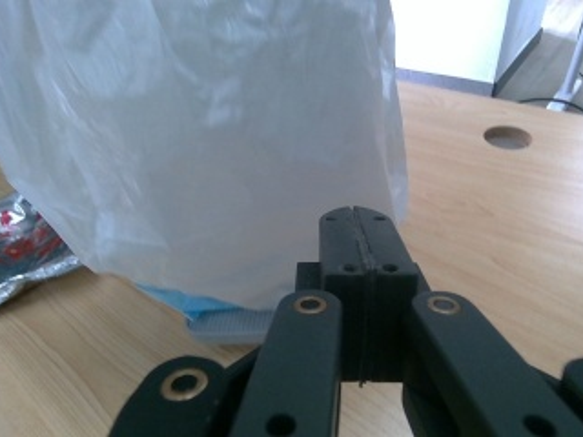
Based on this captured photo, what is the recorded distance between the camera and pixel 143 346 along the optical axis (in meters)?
0.289

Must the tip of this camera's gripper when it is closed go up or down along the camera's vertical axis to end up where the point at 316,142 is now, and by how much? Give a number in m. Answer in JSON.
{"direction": "up", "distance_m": 0.035}

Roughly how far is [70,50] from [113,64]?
1.5cm

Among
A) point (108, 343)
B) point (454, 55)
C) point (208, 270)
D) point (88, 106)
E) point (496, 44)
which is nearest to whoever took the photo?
point (88, 106)

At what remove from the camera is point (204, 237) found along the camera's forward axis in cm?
17.1

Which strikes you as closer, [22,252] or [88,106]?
[88,106]

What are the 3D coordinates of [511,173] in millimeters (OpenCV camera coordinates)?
(214, -44, 372)

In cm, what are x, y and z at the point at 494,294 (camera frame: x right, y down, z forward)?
(14.7, 5.5, 27.7)

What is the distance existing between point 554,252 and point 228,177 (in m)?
0.274

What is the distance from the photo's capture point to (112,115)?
14.2cm

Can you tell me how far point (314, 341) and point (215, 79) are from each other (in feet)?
0.338

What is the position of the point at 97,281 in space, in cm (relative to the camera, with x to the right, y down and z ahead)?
(-16.3, 5.3, 34.4)

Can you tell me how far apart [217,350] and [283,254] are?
0.128 meters

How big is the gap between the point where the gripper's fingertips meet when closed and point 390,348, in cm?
3.7

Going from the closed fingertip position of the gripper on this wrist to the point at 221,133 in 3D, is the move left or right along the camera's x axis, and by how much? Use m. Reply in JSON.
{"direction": "left", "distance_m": 0.041}

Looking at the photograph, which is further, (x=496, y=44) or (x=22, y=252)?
(x=496, y=44)

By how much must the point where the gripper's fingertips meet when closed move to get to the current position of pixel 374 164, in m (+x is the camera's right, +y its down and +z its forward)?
(0.018, -0.029, 0.052)

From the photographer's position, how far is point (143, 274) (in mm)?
184

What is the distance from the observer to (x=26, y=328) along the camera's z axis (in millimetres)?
317

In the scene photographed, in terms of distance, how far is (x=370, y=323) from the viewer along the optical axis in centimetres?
8.1

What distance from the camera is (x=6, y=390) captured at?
10.99 inches

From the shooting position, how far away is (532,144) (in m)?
0.402

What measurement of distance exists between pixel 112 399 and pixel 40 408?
0.047 metres

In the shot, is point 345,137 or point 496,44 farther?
point 496,44

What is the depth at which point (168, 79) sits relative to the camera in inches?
5.29

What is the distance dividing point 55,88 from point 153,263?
0.253 feet

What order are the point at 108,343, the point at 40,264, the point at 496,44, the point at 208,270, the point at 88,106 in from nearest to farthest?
the point at 88,106, the point at 208,270, the point at 108,343, the point at 40,264, the point at 496,44
